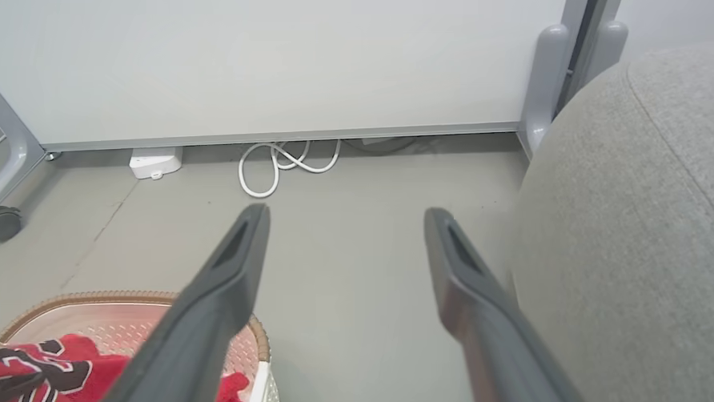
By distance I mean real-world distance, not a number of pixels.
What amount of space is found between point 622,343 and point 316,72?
530 mm

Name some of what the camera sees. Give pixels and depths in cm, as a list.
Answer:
- seat [704, 233]: 18.1 cm

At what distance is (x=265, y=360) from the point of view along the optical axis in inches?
13.04

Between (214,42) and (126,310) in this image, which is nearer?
(126,310)

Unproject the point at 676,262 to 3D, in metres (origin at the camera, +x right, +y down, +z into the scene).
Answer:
(0.153, 0.029, 0.186)

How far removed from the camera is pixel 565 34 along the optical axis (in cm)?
54.2

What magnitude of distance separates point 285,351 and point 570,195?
385mm

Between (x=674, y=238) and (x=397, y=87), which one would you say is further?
(x=397, y=87)

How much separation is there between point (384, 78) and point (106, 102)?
488 mm

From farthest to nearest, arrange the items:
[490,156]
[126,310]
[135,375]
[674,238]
[490,156]
[126,310]
[674,238]
[135,375]

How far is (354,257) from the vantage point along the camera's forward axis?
59.5 centimetres

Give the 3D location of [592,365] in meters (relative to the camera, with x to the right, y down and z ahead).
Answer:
(0.140, 0.098, 0.231)

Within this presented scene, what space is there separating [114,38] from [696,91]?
2.300 feet

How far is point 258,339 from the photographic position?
34.7 centimetres

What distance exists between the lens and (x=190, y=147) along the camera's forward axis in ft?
2.709

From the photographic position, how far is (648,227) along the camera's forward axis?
207 millimetres

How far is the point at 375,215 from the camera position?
2.132 ft

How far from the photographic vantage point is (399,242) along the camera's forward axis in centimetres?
60.8
